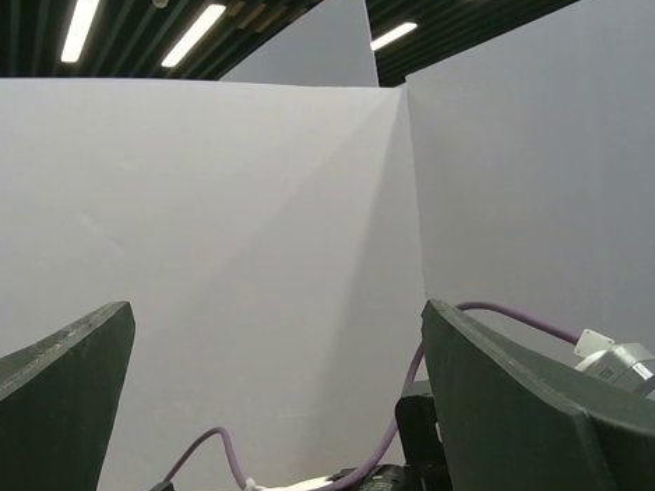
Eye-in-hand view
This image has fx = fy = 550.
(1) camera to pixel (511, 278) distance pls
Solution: 99 cm, roughly.
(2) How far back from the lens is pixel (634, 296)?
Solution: Pixel (634, 296) sits about 82 cm away.
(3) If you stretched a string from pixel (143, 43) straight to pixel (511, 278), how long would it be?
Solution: About 344 cm, straight-line.
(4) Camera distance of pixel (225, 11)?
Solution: Somewhere near 339 cm.
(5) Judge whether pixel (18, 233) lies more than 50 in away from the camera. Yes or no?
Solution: No.
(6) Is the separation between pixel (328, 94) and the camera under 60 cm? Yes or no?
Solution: No.
